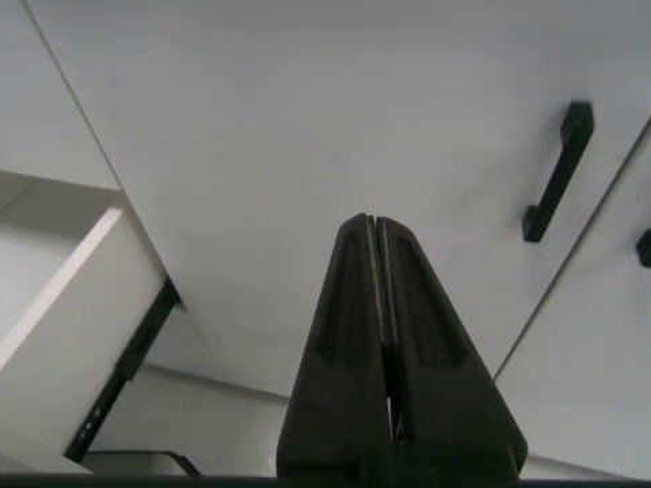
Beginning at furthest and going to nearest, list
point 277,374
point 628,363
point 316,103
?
1. point 277,374
2. point 628,363
3. point 316,103

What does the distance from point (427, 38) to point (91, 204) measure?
554 millimetres

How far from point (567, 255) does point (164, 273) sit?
443mm

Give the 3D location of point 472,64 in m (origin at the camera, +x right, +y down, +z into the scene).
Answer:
(0.084, -0.103, 0.251)

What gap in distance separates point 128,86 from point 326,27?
16.1 cm

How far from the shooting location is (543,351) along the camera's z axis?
461mm

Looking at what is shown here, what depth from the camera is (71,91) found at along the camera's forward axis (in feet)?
1.136

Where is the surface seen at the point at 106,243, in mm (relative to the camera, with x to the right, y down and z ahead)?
(-216, -1, 444)

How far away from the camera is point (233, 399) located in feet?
2.725

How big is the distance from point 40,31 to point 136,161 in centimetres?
11.5

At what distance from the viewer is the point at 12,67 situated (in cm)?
33.9

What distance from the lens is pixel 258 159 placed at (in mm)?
350

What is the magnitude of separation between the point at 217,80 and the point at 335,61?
0.085m

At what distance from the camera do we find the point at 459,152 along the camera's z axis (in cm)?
30.0

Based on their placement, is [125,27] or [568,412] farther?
[568,412]

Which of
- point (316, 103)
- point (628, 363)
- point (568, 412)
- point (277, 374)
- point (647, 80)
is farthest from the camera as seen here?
point (277, 374)

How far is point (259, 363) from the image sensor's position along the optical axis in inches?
26.64

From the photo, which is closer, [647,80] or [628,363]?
[647,80]

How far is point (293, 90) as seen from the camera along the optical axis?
0.292m

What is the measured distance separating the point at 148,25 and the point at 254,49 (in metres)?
0.069

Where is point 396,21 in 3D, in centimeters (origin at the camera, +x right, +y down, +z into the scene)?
(3.9, -12.3, 24.1)

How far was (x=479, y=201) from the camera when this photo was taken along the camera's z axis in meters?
0.330

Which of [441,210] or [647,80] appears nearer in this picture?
[647,80]
